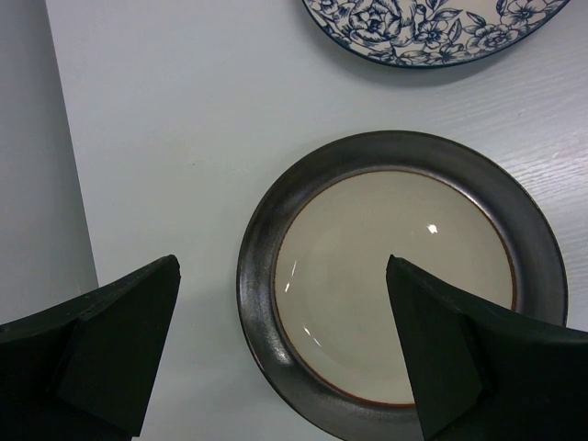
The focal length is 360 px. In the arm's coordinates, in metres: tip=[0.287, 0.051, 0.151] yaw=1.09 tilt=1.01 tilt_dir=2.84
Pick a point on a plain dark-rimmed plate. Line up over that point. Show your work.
Plain dark-rimmed plate: at (350, 418)
Spot straight below the gripper: (336, 264)
Gap right in the picture ≈ 0.009 m
Gap up in the picture ≈ -0.108 m
Picture right, in the arm's axes = (cos(yaw), sin(yaw)) = (cos(1.09), sin(1.09)) = (0.462, 0.887)
Picture up, in the arm's axes = (-sin(yaw), cos(yaw)) = (-0.887, 0.462)
Move = gap right × picture right + gap up × picture up = 0.009 × (0.462, 0.887) + (-0.108) × (-0.887, 0.462) = (0.100, -0.042) m
Goal = tip + move = (0.287, 0.051) + (0.100, -0.042) = (0.387, 0.009) m
Distance to move = √(0.100² + (-0.042)²) = 0.108 m
Lined up already (within 0.02 m)? 0.108 ≥ 0.02, so no
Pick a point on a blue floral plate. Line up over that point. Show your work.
Blue floral plate: at (392, 32)
Spot straight below the gripper: (336, 264)
Gap right in the picture ≈ 0.048 m
Gap up in the picture ≈ 0.178 m
Picture right, in the arm's axes = (cos(yaw), sin(yaw)) = (cos(1.09), sin(1.09)) = (0.462, 0.887)
Picture up, in the arm's axes = (-sin(yaw), cos(yaw)) = (-0.887, 0.462)
Move = gap right × picture right + gap up × picture up = 0.048 × (0.462, 0.887) + 0.178 × (-0.887, 0.462) = (-0.136, 0.125) m
Goal = tip + move = (0.287, 0.051) + (-0.136, 0.125) = (0.151, 0.176) m
Distance to move = √((-0.136)² + 0.125²) = 0.185 m
Lined up already (within 0.02 m)? 0.185 ≥ 0.02, so no
